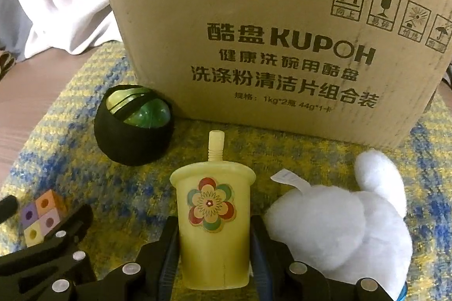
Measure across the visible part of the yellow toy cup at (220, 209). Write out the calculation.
Real span: about 3.3 cm
Opposite edges: (178, 215), (249, 206)
Span in pixels = sqrt((249 - 178)^2 + (215 - 206)^2) = 72 px
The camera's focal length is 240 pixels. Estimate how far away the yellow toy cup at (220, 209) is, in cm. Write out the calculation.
Distance from the camera = focal length * real span / span in pixels = 240 * 3.3 / 72 = 11.0 cm
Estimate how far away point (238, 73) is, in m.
0.16
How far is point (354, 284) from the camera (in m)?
0.07
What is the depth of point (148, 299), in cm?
6.5
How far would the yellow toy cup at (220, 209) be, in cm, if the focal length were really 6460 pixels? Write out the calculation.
Distance from the camera = focal length * real span / span in pixels = 6460 * 3.3 / 72 = 296.1 cm
